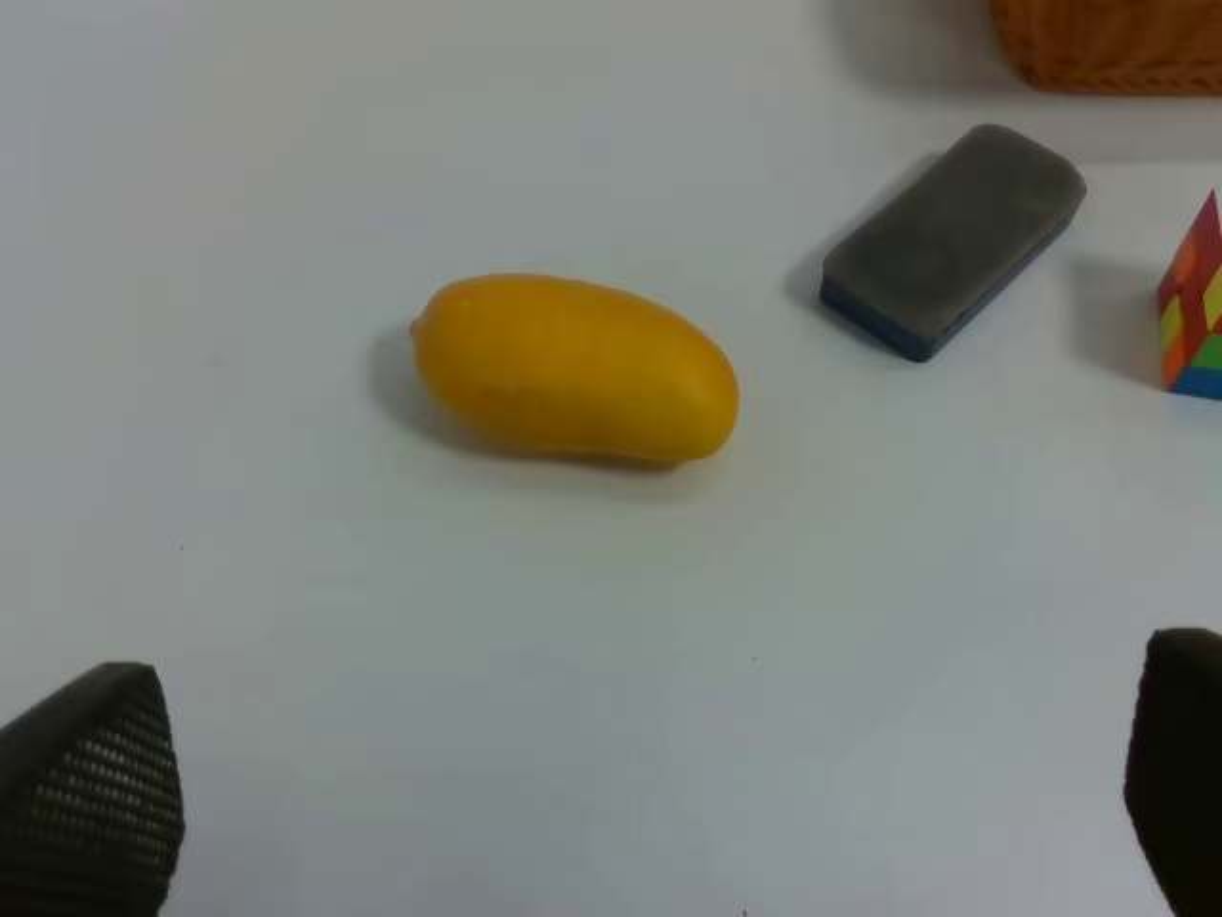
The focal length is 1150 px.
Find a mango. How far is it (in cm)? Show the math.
Pixel: (575, 369)
Edge pixels: (414, 354), (735, 383)
Span in the image = sqrt((735 - 414)**2 + (383 - 354)**2) = 322 px
Physical span ~ 8.6 cm
Distance from the camera = focal length * physical span / span in the image = 1150 * 8.6 / 322 = 30.7 cm
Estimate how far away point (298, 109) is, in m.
0.415
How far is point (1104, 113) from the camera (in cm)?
40.6
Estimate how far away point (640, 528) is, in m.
0.316
